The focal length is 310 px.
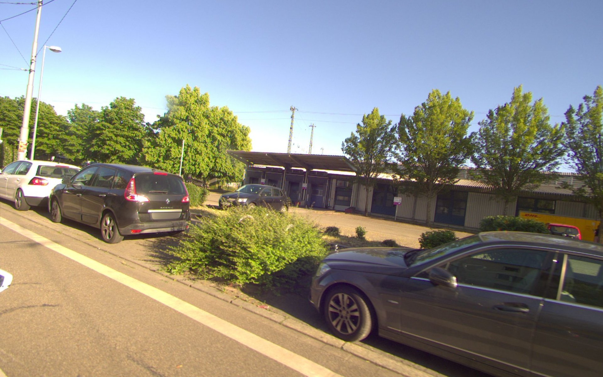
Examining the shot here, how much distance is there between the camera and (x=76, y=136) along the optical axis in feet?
178

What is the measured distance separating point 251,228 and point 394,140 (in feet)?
71.5

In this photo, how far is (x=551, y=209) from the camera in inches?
940

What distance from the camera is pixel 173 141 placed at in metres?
42.3

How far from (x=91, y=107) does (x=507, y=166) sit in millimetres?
57626

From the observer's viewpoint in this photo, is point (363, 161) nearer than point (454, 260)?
No

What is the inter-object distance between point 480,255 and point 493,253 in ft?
0.39

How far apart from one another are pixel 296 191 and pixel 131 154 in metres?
26.7

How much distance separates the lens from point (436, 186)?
24108 mm

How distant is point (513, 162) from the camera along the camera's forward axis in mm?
21124

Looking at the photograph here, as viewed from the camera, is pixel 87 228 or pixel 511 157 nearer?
pixel 87 228

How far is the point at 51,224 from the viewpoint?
771cm

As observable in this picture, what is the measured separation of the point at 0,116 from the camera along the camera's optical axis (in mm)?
53312

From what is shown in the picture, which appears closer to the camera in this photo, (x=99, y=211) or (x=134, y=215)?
(x=134, y=215)

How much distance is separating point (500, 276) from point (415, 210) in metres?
26.2

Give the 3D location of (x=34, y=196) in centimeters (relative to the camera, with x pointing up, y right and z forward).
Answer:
(2, -732, 843)

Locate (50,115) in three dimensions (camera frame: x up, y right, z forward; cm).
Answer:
(1291, -4169, 5113)

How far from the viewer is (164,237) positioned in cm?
769

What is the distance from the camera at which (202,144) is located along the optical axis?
42.3 meters

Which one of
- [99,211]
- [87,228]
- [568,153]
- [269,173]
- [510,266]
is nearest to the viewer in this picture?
[510,266]

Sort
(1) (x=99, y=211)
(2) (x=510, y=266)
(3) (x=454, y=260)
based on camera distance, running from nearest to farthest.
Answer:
(3) (x=454, y=260)
(2) (x=510, y=266)
(1) (x=99, y=211)

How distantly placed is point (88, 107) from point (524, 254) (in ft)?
202

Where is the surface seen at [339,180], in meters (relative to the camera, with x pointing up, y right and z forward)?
(1.66, 3.98, 33.37)
